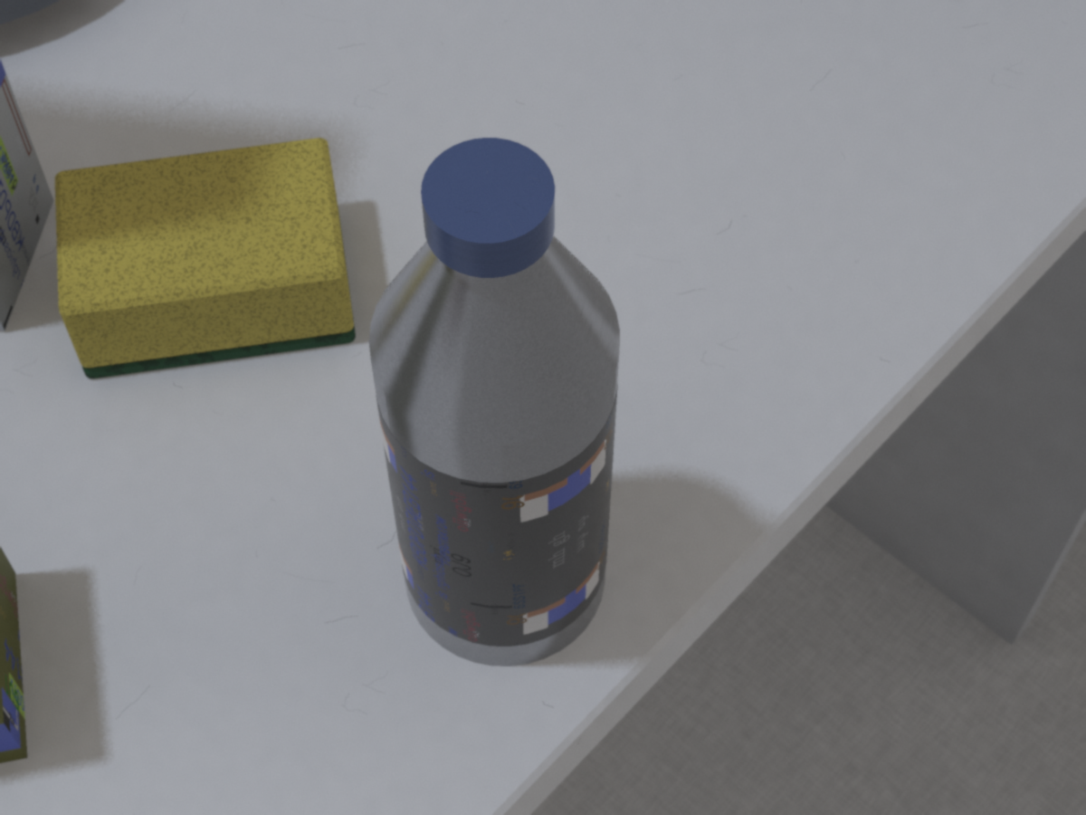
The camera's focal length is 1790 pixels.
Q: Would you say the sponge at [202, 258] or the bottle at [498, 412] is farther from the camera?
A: the sponge
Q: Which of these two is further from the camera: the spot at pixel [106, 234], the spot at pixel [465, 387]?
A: the spot at pixel [106, 234]
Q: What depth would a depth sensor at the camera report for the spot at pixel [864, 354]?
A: 0.608 m
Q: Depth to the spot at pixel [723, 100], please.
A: 0.667 m
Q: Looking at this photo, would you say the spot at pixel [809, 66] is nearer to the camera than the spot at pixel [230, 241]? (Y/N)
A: N
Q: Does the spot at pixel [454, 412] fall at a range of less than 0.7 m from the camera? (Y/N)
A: Y
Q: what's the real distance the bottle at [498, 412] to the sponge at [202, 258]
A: 0.187 m
